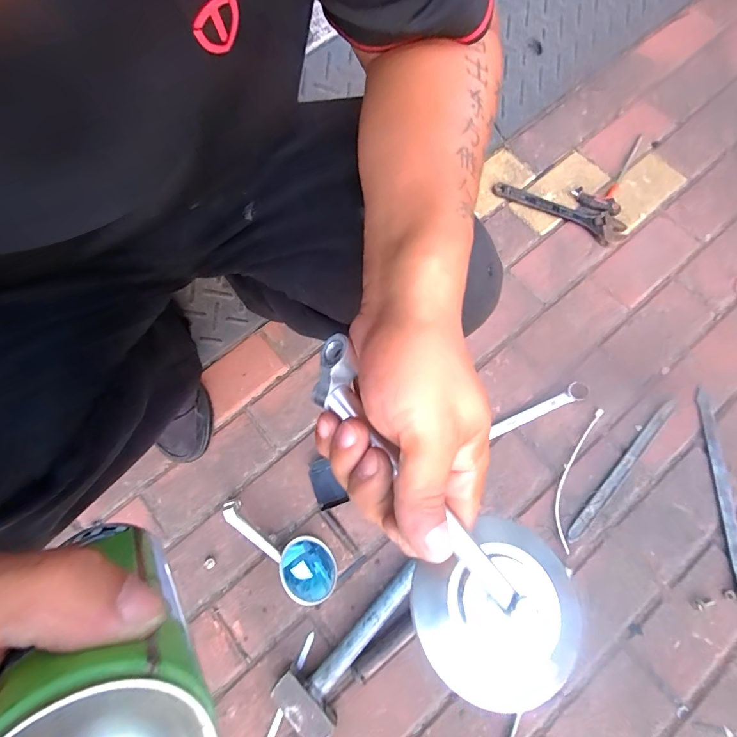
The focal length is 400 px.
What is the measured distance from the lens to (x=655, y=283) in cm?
69.2

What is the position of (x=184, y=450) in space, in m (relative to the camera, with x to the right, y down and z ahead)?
(-0.278, 0.123, 0.601)

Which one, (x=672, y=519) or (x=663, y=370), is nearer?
(x=672, y=519)

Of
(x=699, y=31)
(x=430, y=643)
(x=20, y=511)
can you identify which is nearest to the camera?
(x=430, y=643)

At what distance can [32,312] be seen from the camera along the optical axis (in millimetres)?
284

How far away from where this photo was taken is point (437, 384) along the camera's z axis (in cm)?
16.4

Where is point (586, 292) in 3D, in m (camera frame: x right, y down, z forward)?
(0.378, -0.132, 0.687)

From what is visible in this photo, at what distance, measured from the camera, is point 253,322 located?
0.684m

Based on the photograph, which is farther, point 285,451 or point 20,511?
point 285,451

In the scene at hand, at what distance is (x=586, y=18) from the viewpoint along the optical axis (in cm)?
83.9

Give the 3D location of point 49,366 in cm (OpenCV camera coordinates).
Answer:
(-22.9, -0.1, 28.5)

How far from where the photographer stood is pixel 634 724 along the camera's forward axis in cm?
51.0

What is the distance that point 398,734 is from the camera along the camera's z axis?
0.519 m

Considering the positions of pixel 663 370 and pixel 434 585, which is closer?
pixel 434 585

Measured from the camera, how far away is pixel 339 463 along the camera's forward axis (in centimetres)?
19.8

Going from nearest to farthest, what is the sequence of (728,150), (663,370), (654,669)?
(654,669), (663,370), (728,150)

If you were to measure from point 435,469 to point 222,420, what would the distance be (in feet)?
1.810

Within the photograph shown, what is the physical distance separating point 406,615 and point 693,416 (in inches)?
20.97

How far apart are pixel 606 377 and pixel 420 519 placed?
1.960ft

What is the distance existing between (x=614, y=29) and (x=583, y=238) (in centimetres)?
53.9

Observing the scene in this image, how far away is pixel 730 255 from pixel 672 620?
0.608 meters

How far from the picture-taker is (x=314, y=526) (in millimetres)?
592

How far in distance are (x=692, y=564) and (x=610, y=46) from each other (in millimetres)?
1016
